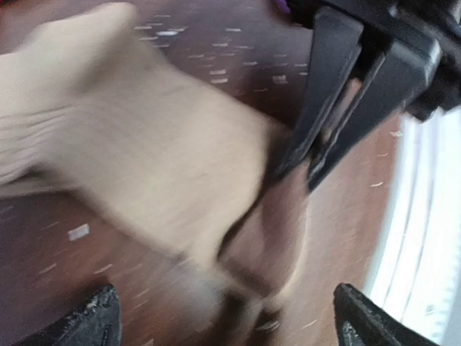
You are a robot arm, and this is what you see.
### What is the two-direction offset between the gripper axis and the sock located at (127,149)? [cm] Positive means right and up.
(-4.8, 4.8)

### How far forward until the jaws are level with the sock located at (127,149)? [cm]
4.5

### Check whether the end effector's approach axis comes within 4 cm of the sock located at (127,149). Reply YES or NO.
NO

